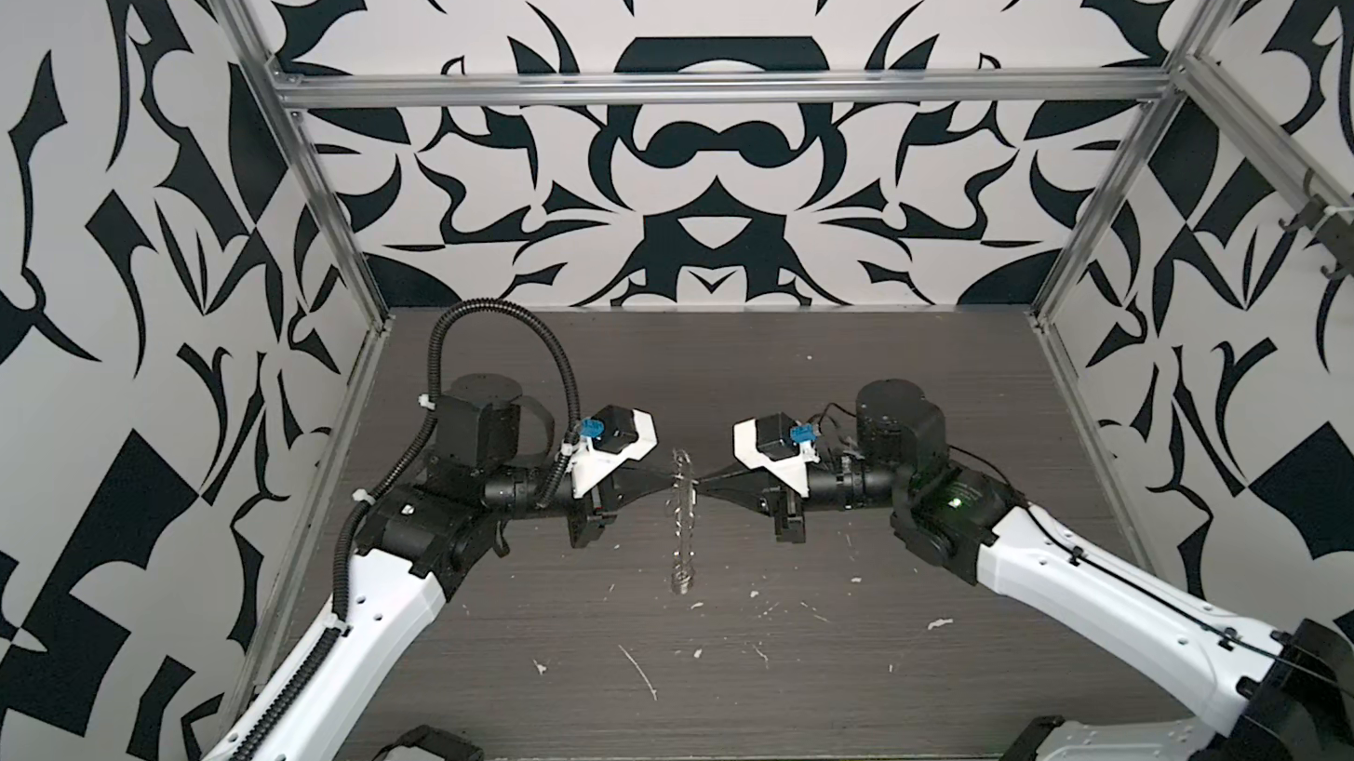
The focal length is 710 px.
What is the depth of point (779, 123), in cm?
101.4
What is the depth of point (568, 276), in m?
1.218
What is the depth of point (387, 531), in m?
0.516
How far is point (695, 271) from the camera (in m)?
1.215
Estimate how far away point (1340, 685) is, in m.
0.421
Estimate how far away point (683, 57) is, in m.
0.933
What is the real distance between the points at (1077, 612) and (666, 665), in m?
0.496
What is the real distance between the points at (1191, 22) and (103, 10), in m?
1.229
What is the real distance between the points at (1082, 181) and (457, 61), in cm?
92.9
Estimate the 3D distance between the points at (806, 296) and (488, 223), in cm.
56.0
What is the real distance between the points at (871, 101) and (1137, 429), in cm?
61.6
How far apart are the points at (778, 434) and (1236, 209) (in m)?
0.715
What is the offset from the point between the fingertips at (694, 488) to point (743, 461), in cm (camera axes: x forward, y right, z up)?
-8.7, 3.9, 3.5
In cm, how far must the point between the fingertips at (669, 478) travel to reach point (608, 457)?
12.1
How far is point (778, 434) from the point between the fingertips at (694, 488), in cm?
14.3
